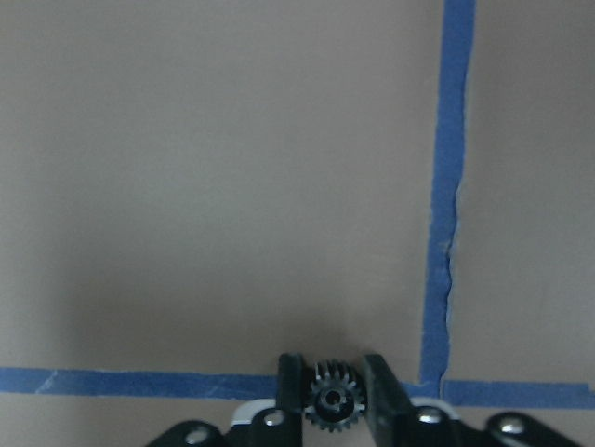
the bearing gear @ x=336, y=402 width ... 17 millimeters.
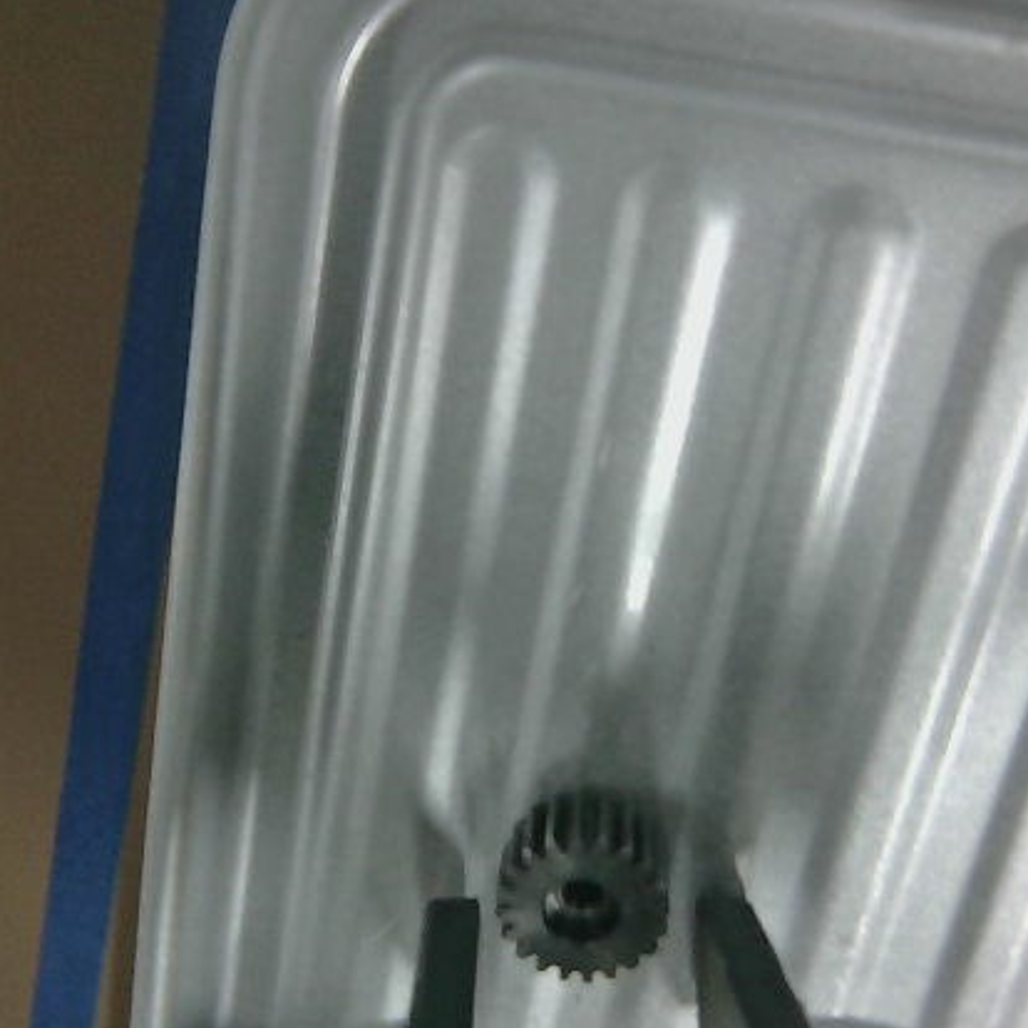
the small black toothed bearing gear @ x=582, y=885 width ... 21 millimeters.
